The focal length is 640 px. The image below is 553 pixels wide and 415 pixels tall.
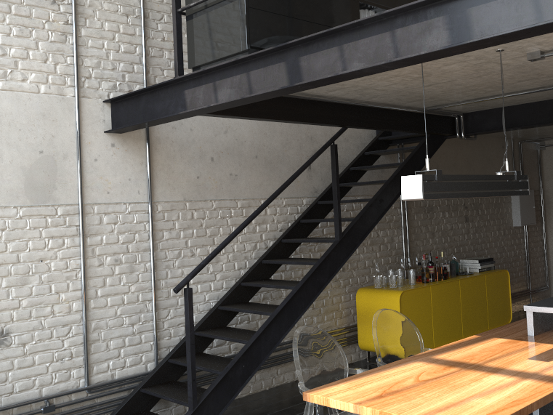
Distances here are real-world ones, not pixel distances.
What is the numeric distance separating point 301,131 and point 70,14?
244cm

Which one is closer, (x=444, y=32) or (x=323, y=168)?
(x=444, y=32)

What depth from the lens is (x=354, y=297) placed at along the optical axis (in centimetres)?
673

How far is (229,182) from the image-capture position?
5.66 meters

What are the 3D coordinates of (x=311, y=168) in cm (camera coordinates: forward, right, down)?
(637, 35, -39)

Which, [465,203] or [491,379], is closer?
[491,379]

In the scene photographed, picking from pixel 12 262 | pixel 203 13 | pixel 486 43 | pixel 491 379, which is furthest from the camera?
pixel 12 262

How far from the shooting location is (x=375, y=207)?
5582mm

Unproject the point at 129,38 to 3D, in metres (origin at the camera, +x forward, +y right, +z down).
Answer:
(5.04, -1.15, -1.33)

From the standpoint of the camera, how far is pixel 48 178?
4575mm

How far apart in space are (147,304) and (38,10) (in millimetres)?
2319

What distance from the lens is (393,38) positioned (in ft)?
9.67

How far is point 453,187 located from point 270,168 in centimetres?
300

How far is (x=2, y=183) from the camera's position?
4.36 metres

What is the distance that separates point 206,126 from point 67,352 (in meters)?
2.12

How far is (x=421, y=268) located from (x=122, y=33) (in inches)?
149

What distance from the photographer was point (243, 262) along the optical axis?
575cm

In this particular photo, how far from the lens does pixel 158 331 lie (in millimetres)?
5138

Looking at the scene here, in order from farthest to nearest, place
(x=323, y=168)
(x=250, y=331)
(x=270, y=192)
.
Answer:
(x=323, y=168) > (x=270, y=192) > (x=250, y=331)

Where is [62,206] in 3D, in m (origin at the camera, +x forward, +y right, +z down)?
(4.65, -1.52, -0.01)

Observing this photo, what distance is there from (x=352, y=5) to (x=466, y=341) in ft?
7.80

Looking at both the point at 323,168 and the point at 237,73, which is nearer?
the point at 237,73

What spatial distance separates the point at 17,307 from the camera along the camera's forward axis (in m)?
4.41
